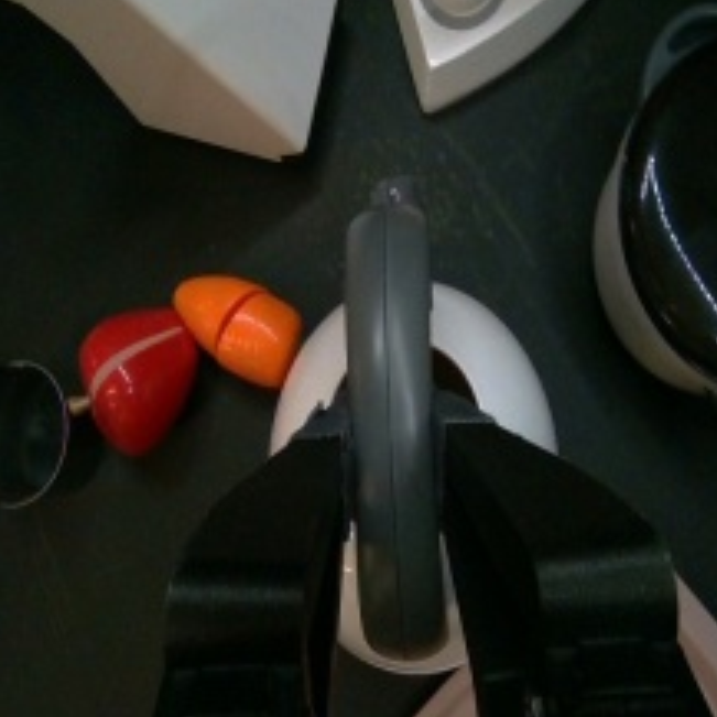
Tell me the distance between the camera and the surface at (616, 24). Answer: About 27.8 cm
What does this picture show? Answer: A black gripper is around the grey handle of a white rounded object on a dark surface, with red and orange food-like objects to the left and a shiny black and white container to the right.
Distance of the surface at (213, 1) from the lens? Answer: About 22.3 cm
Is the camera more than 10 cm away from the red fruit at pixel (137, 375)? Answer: Yep
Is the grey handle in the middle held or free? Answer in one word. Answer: Held
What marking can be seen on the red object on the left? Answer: It has a pale stripe running across it.
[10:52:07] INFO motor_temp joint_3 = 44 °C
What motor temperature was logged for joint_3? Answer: The logged motor temperature for joint_3 was 44 °C.
